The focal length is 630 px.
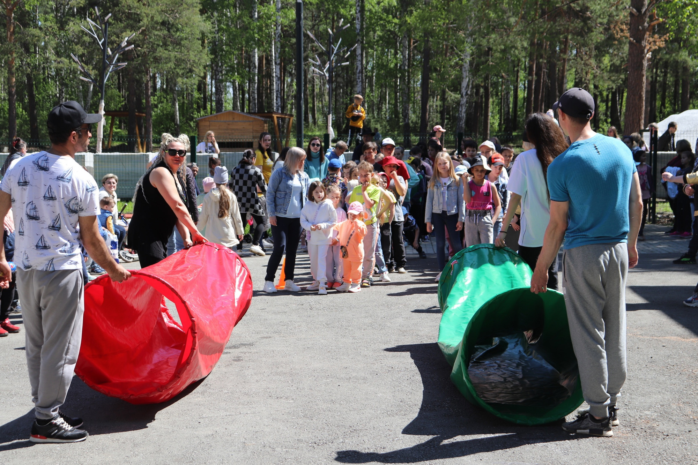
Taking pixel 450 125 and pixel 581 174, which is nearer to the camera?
pixel 581 174

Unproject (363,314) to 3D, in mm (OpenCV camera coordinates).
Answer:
(166, 968, 7430)

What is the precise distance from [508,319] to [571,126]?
1.88 m

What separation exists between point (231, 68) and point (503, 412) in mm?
44339

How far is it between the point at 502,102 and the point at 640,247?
53.5 meters

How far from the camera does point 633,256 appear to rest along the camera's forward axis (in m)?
4.45

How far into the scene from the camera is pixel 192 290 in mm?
4840

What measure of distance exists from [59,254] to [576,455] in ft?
11.2

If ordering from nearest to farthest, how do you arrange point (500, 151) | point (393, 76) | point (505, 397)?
point (505, 397) → point (500, 151) → point (393, 76)

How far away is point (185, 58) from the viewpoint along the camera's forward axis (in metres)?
36.4

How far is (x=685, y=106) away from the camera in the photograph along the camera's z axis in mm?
42469

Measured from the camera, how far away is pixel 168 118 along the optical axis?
5947 cm

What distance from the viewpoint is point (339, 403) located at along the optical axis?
15.3ft

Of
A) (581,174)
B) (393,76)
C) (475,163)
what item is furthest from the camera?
(393,76)

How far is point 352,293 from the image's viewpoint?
28.6ft

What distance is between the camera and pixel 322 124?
58.4 meters

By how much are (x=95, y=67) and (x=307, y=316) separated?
3868 centimetres

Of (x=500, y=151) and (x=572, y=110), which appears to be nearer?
(x=572, y=110)

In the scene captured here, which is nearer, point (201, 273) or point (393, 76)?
point (201, 273)

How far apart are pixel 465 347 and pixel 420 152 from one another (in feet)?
29.4

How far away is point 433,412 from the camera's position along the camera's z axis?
14.8 ft

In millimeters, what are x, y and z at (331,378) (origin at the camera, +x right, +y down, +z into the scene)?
(-149, 1205, 5227)

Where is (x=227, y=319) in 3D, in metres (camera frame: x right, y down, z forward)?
(-1.00, 0.71, 5.18)
